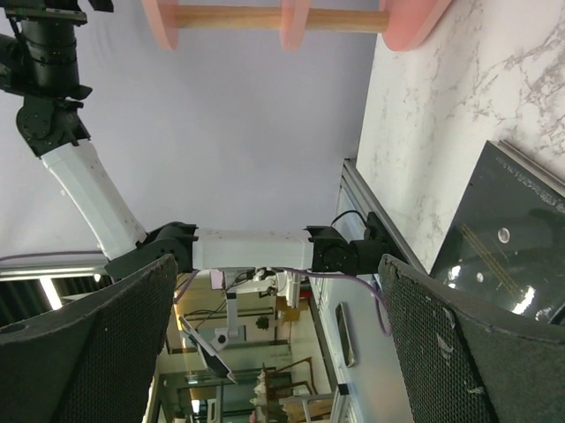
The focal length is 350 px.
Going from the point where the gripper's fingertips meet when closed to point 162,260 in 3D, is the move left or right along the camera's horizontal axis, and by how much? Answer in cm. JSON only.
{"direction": "left", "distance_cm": 4.4}

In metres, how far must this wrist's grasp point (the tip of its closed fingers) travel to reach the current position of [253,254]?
0.407

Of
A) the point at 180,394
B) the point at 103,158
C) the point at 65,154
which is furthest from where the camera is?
the point at 180,394

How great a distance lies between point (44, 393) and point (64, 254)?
101.1 centimetres

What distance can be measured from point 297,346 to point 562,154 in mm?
5860

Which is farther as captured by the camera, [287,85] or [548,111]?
[287,85]

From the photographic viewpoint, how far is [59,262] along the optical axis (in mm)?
911

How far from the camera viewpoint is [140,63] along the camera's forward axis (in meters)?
0.674

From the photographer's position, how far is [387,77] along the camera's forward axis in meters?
0.599

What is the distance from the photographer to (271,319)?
598.6 centimetres

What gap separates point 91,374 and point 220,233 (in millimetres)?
483

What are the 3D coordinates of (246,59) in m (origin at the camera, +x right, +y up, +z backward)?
(-0.069, 0.310, -0.696)

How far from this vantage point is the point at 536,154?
0.308 meters

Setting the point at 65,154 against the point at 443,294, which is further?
the point at 65,154

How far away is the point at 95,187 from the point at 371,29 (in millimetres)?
476

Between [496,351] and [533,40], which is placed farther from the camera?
[533,40]

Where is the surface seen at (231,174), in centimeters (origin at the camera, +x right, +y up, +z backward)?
(-12.0, 9.1, -84.5)

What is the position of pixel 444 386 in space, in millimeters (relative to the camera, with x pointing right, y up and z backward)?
(43, -45, -89)

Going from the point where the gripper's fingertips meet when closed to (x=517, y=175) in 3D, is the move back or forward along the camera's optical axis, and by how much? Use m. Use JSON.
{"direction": "forward", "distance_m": 0.158}

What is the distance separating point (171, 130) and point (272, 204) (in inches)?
12.12

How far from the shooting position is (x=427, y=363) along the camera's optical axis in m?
0.099

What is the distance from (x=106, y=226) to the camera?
504 mm

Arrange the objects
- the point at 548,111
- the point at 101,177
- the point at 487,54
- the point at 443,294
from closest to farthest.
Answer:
the point at 443,294 → the point at 548,111 → the point at 487,54 → the point at 101,177

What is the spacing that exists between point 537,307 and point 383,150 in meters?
0.395

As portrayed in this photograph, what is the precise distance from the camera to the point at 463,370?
0.261 feet

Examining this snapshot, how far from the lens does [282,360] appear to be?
18.551 feet

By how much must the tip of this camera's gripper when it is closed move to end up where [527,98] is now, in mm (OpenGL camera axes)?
(230, 126, -167)
